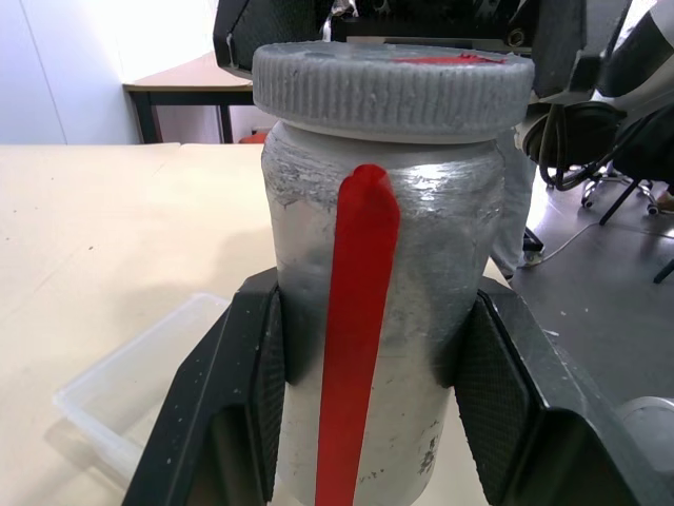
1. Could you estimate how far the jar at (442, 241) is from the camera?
2.6 inches
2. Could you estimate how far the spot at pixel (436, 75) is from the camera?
2.3 inches
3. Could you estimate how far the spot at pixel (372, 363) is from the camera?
3.0 inches
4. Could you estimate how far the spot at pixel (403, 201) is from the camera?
2.5 inches
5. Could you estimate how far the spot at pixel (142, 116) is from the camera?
45.5 inches
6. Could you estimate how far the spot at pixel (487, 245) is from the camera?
2.9 inches
